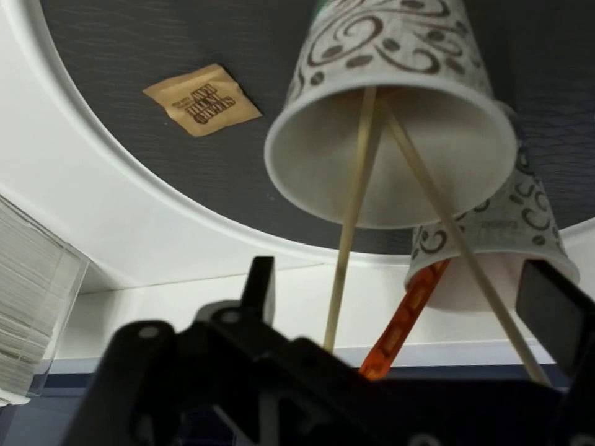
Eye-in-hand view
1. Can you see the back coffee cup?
yep
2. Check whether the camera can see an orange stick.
yep
